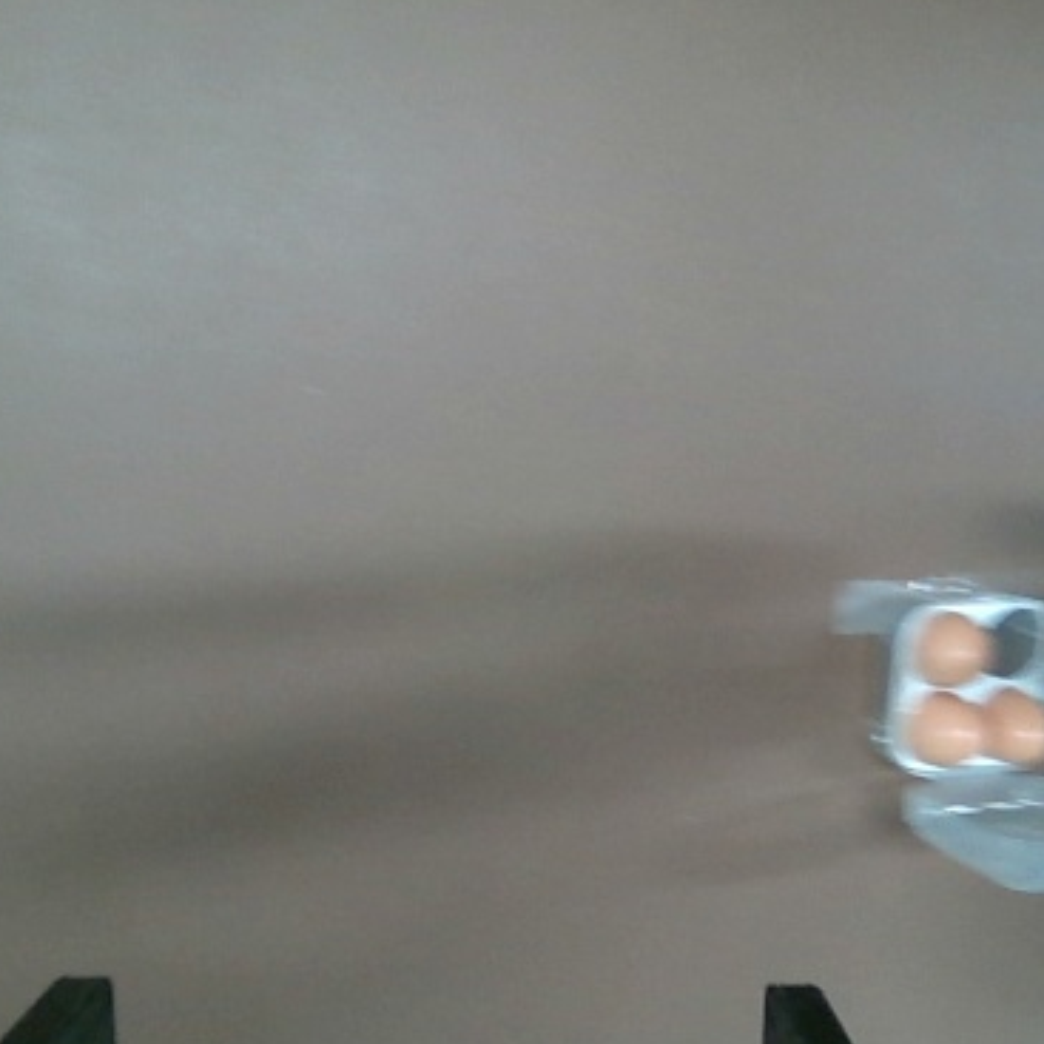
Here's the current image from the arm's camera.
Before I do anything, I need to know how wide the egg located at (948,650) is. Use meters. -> I'd say 0.042 m.
